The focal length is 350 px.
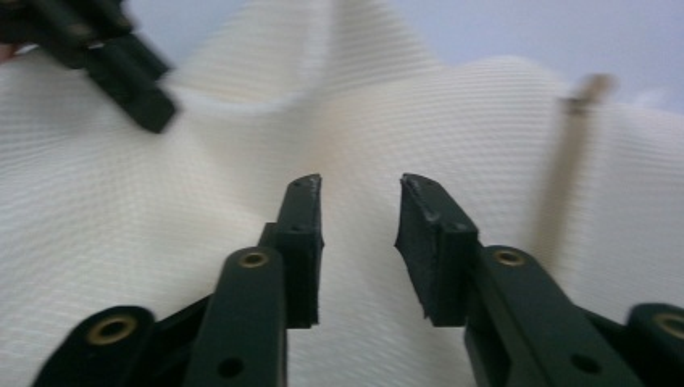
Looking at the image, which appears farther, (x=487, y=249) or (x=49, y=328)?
(x=49, y=328)

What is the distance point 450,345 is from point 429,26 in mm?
221

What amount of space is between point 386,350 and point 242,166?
0.127 m

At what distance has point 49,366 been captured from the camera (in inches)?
2.00

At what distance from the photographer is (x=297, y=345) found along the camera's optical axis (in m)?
0.152

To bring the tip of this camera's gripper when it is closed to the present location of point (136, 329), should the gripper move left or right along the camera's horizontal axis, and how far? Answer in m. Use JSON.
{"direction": "left", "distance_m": 0.042}

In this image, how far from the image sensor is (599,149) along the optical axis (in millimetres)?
177

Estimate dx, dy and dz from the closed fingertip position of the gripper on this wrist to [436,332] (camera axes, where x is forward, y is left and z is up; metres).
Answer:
(0.030, -0.030, -0.050)

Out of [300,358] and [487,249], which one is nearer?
[487,249]

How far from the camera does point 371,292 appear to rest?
159mm

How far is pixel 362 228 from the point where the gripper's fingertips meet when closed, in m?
0.064

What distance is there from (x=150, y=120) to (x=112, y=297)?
0.287ft

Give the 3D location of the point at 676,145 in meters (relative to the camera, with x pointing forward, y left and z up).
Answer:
(0.170, -0.164, 0.023)

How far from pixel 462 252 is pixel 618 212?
5.12 inches

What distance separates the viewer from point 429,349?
0.461 feet

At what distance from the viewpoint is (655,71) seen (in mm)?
199

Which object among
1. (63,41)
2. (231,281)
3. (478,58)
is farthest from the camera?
(478,58)

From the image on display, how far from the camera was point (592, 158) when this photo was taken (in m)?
0.175

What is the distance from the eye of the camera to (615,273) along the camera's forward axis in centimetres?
14.5

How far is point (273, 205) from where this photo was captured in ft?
0.635

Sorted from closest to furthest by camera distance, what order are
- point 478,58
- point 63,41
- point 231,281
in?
point 231,281
point 63,41
point 478,58

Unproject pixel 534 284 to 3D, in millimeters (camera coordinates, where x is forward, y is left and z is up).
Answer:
(63, -35, -17)

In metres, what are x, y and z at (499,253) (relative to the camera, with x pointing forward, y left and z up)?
(0.072, -0.033, -0.013)

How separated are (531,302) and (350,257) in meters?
0.115

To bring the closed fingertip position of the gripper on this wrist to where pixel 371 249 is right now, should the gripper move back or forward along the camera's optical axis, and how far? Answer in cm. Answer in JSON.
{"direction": "forward", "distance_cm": 5.6}

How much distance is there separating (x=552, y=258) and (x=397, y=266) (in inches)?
2.64

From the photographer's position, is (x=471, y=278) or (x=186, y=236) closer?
(x=471, y=278)
